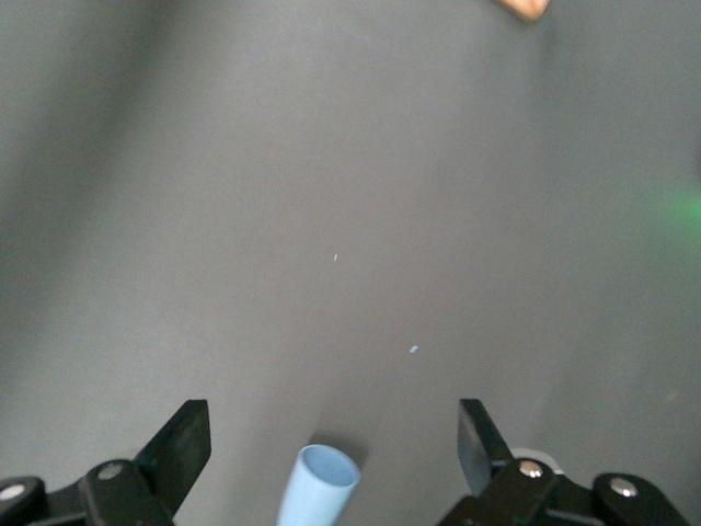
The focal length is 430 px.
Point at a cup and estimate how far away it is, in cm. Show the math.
Location: (324, 477)
Endpoints: (288, 480), (347, 501)
Size in the image = √((347 − 288)² + (501 − 480)²) = 63 px
True size ≈ 7.5 cm
Depth = focal length × true size / size in the image = 430 × 7.5 / 63 = 51.2 cm
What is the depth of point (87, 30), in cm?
50.5
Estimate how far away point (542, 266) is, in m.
0.578
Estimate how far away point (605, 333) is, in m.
0.592
